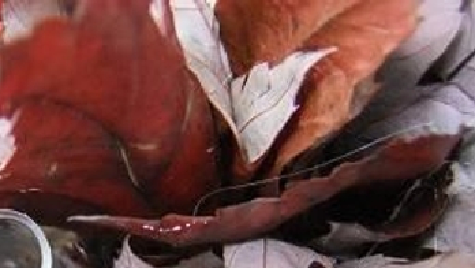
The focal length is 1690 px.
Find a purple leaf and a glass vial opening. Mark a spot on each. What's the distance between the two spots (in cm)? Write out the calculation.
Purple leaf: at (290, 200), depth ≈ 18.7 cm
Glass vial opening: at (8, 253), depth ≈ 21.5 cm
Offset in the image plane ≈ 3.2 cm
Depth offset = 21.5 − 18.7 = 2.8 cm
Total distance = √(offset in the image plane² + depth offset²) = √(3.2² + 2.8²) = 4.3 cm
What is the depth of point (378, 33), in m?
0.185
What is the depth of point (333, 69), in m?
0.189
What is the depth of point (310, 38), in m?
0.191
